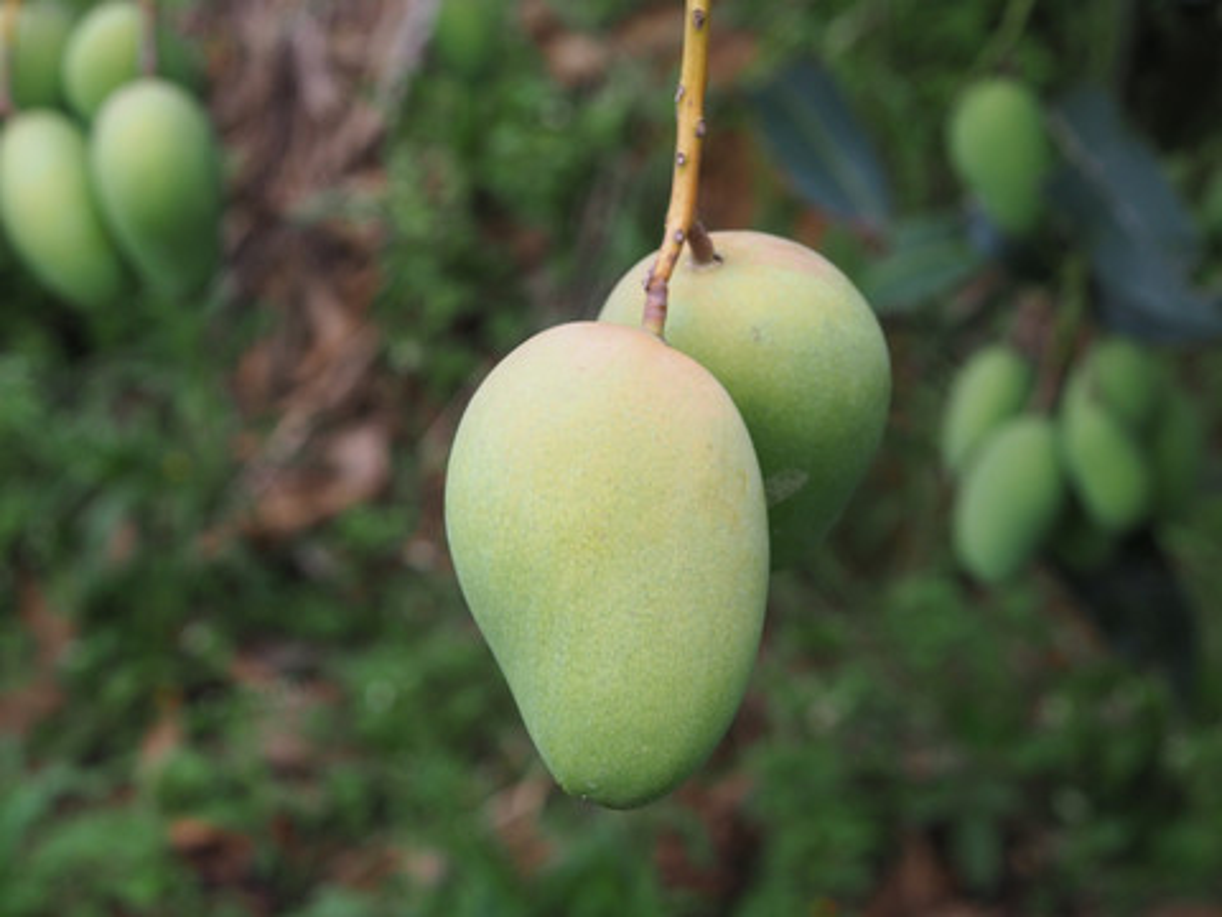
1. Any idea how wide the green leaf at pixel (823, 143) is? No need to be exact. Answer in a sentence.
I'd estimate 50 mm.
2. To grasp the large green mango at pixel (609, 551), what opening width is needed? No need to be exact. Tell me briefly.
91 mm or so.
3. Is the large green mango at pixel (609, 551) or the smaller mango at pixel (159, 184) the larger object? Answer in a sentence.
The large green mango comes out bigger.
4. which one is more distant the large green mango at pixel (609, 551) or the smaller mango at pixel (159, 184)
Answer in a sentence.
The smaller mango is the farther one.
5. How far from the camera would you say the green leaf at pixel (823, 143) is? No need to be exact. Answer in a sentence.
It's roughly 1424 mm from the lens.
